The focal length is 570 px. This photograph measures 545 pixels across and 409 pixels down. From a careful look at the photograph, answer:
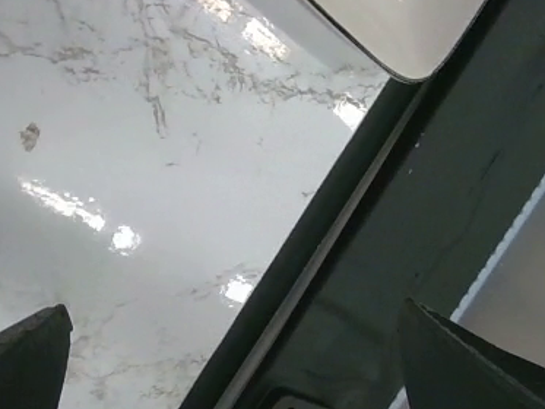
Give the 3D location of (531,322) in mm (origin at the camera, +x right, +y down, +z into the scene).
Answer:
(200, 92, 451)

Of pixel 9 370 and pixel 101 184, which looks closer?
pixel 9 370

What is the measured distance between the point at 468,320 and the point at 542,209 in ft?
0.301

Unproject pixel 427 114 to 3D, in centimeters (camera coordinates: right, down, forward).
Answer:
(8.5, -4.9, 32.8)

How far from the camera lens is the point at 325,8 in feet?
0.863

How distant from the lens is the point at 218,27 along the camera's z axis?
250 millimetres

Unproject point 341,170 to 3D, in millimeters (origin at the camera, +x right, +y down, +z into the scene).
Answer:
(36, -18, 313)

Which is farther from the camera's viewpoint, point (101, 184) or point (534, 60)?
point (534, 60)

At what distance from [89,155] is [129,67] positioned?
0.130 feet

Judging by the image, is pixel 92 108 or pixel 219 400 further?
pixel 219 400

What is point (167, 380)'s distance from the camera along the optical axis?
0.296 metres

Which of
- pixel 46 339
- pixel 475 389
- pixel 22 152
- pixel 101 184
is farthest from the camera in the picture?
pixel 101 184

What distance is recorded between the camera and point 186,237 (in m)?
0.274

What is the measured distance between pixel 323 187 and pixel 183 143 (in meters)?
0.087

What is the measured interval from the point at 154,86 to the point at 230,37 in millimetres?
40

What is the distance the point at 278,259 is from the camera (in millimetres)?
309

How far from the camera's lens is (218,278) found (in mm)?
292

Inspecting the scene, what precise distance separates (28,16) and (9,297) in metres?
0.115

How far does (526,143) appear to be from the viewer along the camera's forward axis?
37.3 centimetres

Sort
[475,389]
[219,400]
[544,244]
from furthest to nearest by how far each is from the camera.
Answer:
[544,244], [219,400], [475,389]

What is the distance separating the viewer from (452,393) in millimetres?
110

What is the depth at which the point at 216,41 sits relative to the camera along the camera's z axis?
0.824 feet

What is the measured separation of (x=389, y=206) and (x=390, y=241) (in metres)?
0.023
